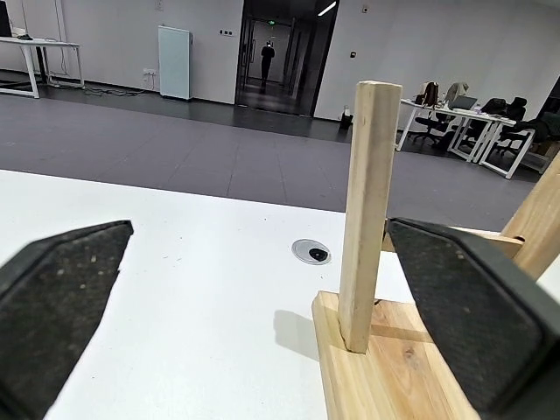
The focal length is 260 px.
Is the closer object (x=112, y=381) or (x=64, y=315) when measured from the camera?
(x=64, y=315)

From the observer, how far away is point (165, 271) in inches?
12.24

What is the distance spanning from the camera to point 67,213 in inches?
15.04

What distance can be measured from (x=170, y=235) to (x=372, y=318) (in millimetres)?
274

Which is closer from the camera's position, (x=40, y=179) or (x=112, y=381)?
(x=112, y=381)

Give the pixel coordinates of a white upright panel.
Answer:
(174, 49)

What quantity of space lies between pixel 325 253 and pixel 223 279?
0.156 m

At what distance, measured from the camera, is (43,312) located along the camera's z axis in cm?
6.1

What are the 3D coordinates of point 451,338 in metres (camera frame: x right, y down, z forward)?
(0.046, 0.031, 0.069)

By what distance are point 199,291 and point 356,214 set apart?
0.632ft

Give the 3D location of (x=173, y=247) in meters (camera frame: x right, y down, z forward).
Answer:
(-0.131, 0.039, 0.350)

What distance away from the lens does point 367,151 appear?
6.73 inches

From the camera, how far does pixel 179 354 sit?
0.228 m

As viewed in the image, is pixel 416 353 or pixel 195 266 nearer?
pixel 416 353

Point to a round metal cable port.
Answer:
(311, 252)

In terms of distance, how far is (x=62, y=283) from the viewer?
6.6 cm

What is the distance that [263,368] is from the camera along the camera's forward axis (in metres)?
0.228

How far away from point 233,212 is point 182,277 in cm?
16.3

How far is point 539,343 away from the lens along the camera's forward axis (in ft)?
0.159
